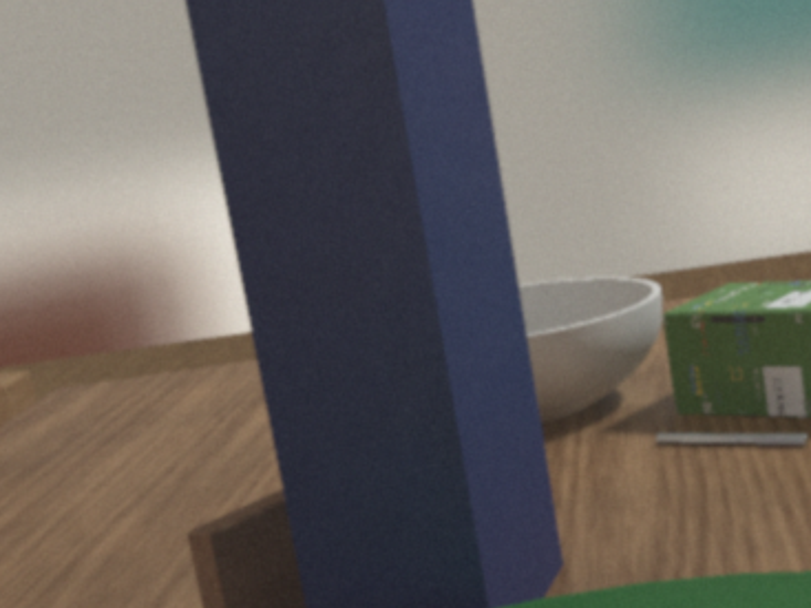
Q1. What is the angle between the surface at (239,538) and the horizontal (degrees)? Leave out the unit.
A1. 89

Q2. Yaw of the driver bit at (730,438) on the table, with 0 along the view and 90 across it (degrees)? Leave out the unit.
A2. 51

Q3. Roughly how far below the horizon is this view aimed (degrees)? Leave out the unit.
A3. 9

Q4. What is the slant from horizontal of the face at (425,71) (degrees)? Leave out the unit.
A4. 90

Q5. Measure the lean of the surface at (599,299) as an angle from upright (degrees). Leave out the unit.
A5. 10

